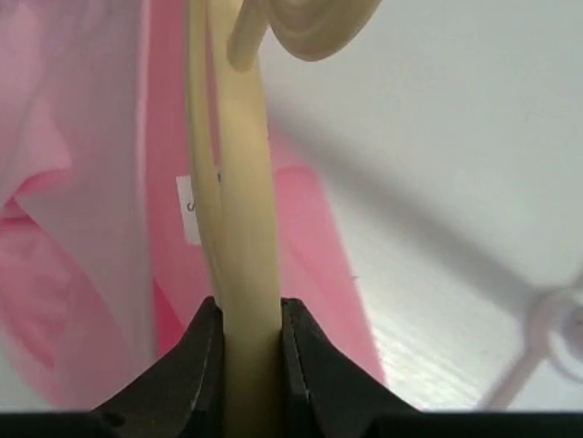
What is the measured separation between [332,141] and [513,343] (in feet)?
0.574

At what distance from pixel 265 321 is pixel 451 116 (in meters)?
0.315

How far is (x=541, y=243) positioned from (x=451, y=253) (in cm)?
6.1

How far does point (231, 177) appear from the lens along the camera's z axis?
4.92 inches

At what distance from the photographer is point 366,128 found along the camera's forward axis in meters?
0.390

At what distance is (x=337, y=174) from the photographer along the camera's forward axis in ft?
1.261

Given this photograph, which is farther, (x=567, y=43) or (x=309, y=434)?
(x=567, y=43)

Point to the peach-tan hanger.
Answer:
(243,203)

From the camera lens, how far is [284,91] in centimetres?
39.0

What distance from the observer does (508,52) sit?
1.329 ft

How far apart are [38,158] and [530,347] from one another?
319mm

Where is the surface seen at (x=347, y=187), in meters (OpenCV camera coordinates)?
(0.036, -0.021, 0.384)

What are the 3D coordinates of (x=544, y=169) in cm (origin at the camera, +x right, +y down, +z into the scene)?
(16.9, -3.3, 39.4)

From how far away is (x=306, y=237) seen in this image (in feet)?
1.232

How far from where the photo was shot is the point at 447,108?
396 millimetres

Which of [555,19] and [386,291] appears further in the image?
[555,19]

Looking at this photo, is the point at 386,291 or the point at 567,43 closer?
the point at 386,291

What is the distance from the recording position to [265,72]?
39.1 cm
